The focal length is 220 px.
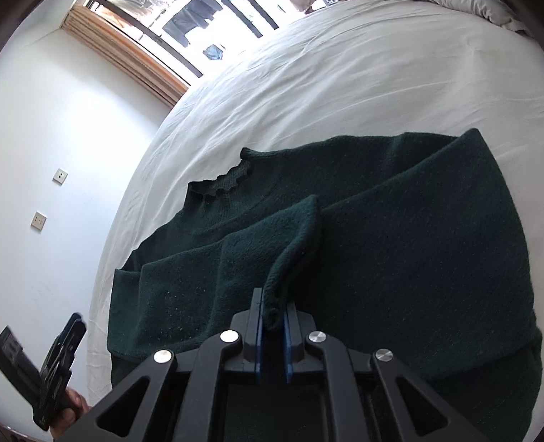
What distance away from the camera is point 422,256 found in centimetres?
9.5

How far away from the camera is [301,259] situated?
12.2cm

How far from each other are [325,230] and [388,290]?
55 millimetres

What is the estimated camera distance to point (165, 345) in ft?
0.528

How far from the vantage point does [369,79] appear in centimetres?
20.8

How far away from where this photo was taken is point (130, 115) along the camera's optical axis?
53.51 inches

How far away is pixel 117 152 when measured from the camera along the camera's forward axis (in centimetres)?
121.5

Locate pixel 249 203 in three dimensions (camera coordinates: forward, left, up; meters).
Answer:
(0.198, 0.020, 0.016)

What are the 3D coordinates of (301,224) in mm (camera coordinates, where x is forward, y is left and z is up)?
(139, -19, -2)

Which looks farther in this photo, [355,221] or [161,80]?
[161,80]

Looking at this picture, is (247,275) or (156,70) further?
(156,70)

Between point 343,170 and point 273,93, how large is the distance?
0.812 feet

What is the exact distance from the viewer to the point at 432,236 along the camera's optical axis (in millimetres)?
96

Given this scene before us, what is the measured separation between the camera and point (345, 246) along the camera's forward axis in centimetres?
12.5

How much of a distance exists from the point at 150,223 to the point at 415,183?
0.395m

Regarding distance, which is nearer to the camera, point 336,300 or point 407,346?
point 407,346

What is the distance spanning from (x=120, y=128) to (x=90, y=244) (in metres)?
0.906

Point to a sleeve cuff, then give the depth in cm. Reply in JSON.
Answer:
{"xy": [276, 306], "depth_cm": 9.8}
